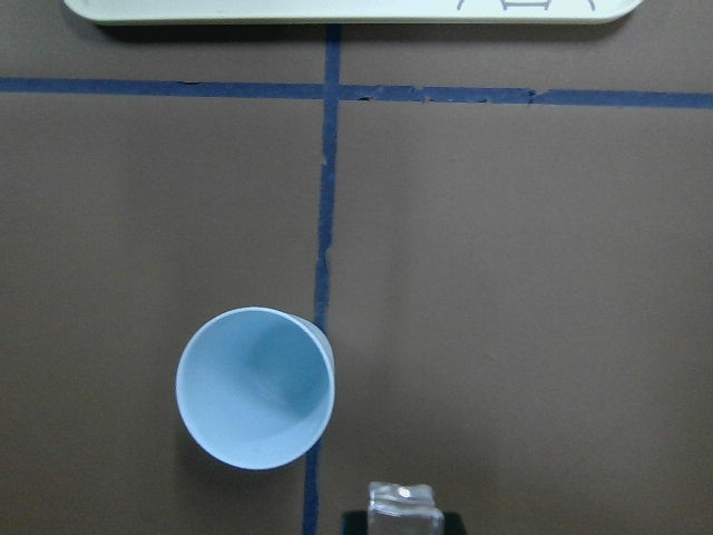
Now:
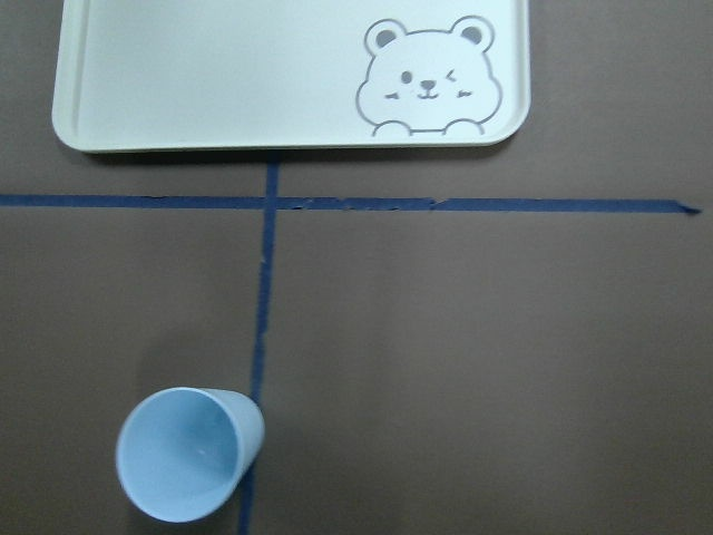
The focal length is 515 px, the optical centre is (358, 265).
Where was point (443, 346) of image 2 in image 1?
[540, 264]
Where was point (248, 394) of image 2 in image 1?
[312, 319]
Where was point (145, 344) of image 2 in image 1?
[185, 262]
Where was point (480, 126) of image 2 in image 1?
[591, 1]
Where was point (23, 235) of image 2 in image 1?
[26, 130]
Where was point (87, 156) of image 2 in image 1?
[100, 30]
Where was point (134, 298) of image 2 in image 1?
[169, 207]
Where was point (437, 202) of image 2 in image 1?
[536, 94]
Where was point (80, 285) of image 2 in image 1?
[102, 192]
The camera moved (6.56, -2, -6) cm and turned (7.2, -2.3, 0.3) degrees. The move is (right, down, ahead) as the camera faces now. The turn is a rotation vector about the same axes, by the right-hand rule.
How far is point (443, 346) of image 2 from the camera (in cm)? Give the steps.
Match in image 1: (540, 264)
Lens distortion: small
Without the rotation = (540, 264) rotated by (-7.2, 2.3, -0.3) degrees = (565, 329)
Shift in x = 565 - 443 = 122 px
Pixels from centre = 565 - 358 = 207 px
Depth = (focal length * move right - pixels from centre * move ahead) / shift = (515 * 6.56 - 207 * (-6)) / 122 = (3378.4 - (-1242)) / 122 = 4620.4 / 122 = 37.9 cm
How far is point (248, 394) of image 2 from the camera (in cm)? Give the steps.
Match in image 1: (312, 319)
Lens distortion: small
Without the rotation = (312, 319) rotated by (-7.2, 2.3, -0.3) degrees = (332, 386)
Shift in x = 332 - 248 = 84 px
Pixels from centre = 332 - 358 = -26 px
Depth = (focal length * move right - pixels from centre * move ahead) / shift = (515 * 6.56 - (-26) * (-6)) / 84 = (3378.4 - 156) / 84 = 3222.4 / 84 = 38.4 cm
